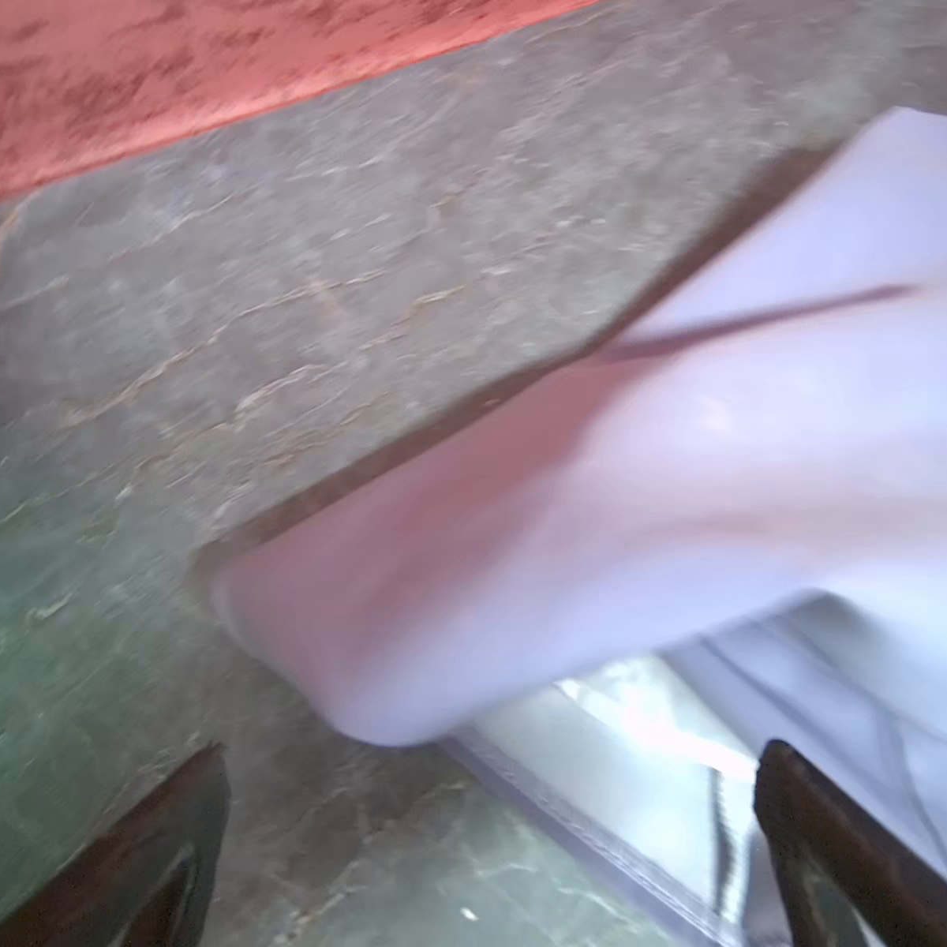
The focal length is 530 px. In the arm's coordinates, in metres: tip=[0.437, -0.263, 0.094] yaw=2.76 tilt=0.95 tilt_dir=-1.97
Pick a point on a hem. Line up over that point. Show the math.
Hem: at (560, 813)
Where the gripper would land: (489, 768)
Error right in the image ≈ 0.022 m
Error up in the image ≈ -0.012 m
Image right, in the arm's axes = (cos(yaw), sin(yaw)) = (cos(2.76), sin(2.76)) = (-0.928, 0.372)
Image up, in the arm's axes = (-sin(yaw), cos(yaw)) = (-0.372, -0.928)
Move = error right × image right + error up × image up = 0.022 × (-0.928, 0.372) + (-0.012) × (-0.372, -0.928) = (-0.016, 0.019) m
Goal = tip + move = (0.437, -0.263) + (-0.016, 0.019) = (0.421, -0.244) m
Distance to move = √((-0.016)² + 0.019²) = 0.025 m
Lined up before moving (within 0.02 m)? 0.025 ≥ 0.02, so no
